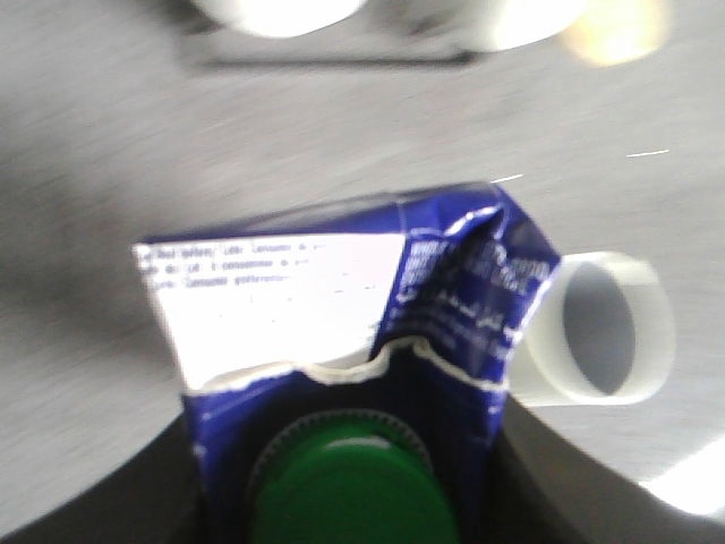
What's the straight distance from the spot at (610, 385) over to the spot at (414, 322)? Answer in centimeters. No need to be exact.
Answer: roughly 27 centimeters
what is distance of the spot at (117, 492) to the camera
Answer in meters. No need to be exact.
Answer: roughly 0.07 meters
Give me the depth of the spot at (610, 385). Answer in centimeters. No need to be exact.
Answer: roughly 31 centimeters
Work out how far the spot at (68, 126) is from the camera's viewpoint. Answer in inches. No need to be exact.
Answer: roughly 13 inches
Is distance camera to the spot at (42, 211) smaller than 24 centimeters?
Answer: no
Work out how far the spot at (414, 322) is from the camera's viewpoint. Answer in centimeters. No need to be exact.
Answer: roughly 8 centimeters
